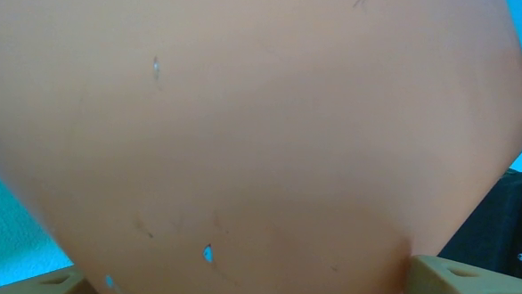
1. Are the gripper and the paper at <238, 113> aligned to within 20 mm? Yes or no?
no
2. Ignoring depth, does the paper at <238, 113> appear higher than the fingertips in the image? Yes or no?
yes
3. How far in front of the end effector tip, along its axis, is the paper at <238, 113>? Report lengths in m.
0.005 m
